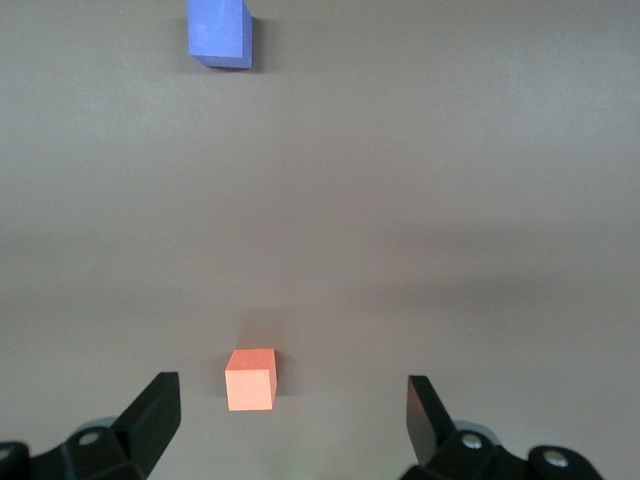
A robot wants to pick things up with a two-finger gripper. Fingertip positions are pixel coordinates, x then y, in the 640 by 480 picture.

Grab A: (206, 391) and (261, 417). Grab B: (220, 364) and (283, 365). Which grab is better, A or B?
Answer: B

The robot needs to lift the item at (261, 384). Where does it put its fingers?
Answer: [[223, 378], [283, 371]]

